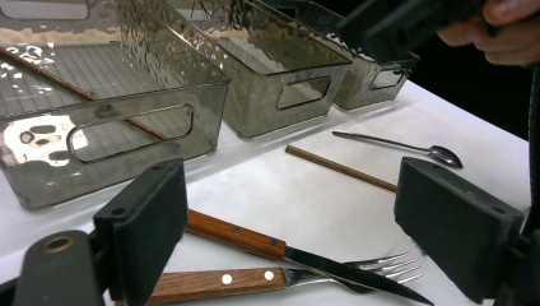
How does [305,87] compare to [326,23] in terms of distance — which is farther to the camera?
[326,23]

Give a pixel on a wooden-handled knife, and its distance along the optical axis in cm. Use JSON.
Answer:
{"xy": [255, 240], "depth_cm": 19.2}

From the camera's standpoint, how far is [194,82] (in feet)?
0.868

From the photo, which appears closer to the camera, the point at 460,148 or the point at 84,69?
the point at 84,69

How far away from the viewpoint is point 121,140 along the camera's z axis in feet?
0.810

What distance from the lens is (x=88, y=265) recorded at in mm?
49

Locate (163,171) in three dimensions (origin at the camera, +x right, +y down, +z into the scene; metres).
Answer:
(-0.030, 0.005, 0.077)

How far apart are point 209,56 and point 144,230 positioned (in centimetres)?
25.9

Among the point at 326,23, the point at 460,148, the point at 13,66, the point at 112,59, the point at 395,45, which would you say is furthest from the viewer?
the point at 326,23

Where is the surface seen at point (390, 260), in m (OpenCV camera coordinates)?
(0.097, 0.087, 0.222)

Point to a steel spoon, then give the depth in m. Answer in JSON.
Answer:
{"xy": [443, 156], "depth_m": 0.357}

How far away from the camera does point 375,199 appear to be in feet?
0.898

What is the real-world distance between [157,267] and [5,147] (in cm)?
13.8

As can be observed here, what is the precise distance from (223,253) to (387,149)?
0.828ft

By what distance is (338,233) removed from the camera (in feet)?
0.753

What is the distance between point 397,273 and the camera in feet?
0.702

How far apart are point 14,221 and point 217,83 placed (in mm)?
160

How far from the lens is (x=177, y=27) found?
0.324 m

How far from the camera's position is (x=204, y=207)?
21.7 cm
